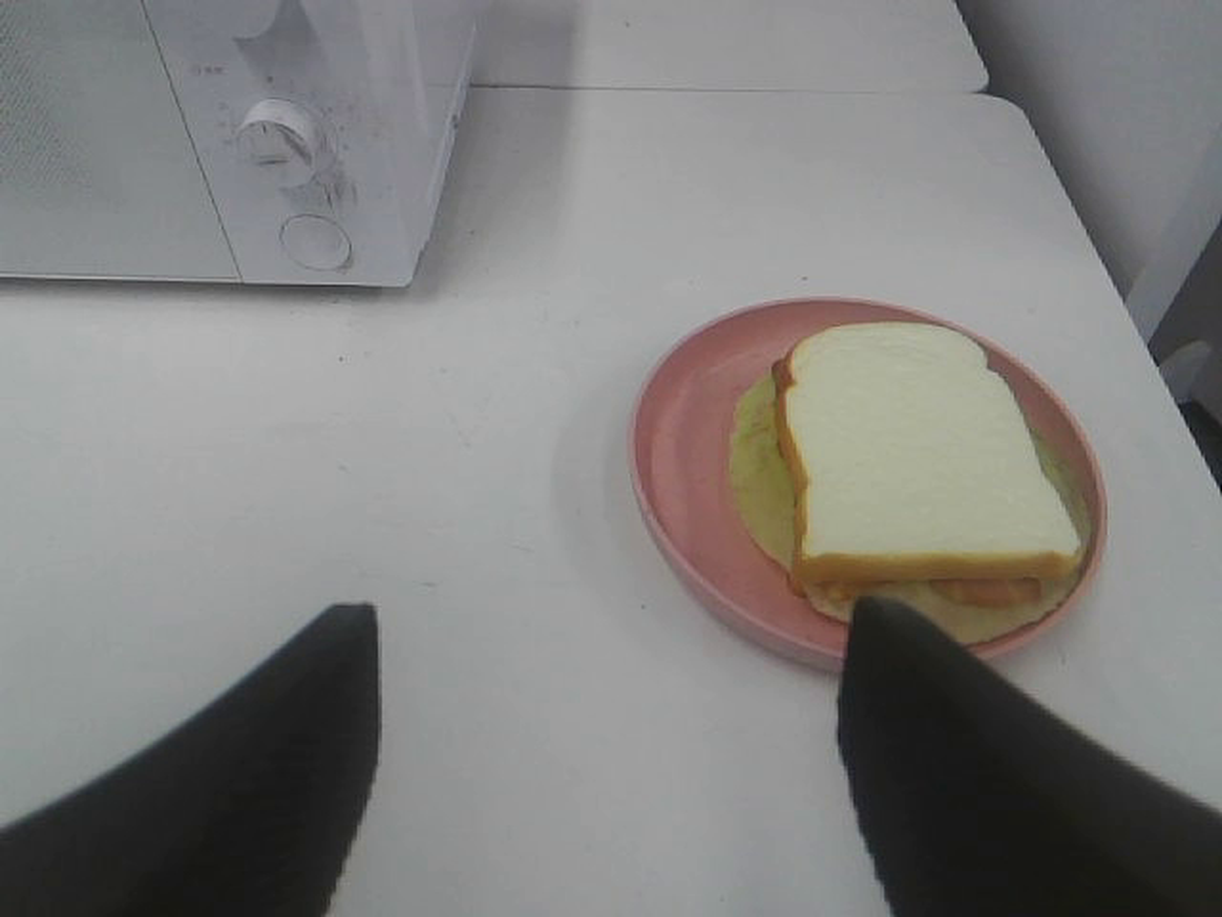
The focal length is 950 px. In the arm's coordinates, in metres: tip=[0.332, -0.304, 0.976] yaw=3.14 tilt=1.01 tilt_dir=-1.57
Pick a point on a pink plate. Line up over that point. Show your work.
Pink plate: pixel (659, 409)
Going straight down, the gripper lands: below the picture
Gap right in the picture ≈ 0.034 m
Gap up in the picture ≈ 0.236 m
Picture right, in the arm's axes = (cos(yaw), sin(yaw)) = (cos(3.14), sin(3.14)) = (-1.000, 0.002)
Picture up, in the arm's axes = (-sin(yaw), cos(yaw)) = (-0.002, -1.000)
Move = gap right × picture right + gap up × picture up = 0.034 × (-1.000, 0.002) + 0.236 × (-0.002, -1.000) = (-0.034, -0.236) m
Target = tip + move = (0.332, -0.304) + (-0.034, -0.236) = (0.298, -0.540) m
Distance to move = √((-0.034)² + (-0.236)²) = 0.238 m
Lined up before moving (within 0.02 m)? 0.238 ≥ 0.02, so no
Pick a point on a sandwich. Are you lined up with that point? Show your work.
Sandwich: pixel (917, 449)
Going straight down, the gripper lands: below the picture
Gap right in the picture ≈ 0.139 m
Gap up in the picture ≈ 0.186 m
Picture right, in the arm's axes = (cos(yaw), sin(yaw)) = (cos(3.14), sin(3.14)) = (-1.000, 0.002)
Picture up, in the arm's axes = (-sin(yaw), cos(yaw)) = (-0.002, -1.000)
Move = gap right × picture right + gap up × picture up = 0.139 × (-1.000, 0.002) + 0.186 × (-0.002, -1.000) = (-0.139, -0.186) m
Target = tip + move = (0.332, -0.304) + (-0.139, -0.186) = (0.193, -0.490) m
Distance to move = √((-0.139)² + (-0.186)²) = 0.232 m
Lined up (within 0.02 m)? 0.232 ≥ 0.02, so no
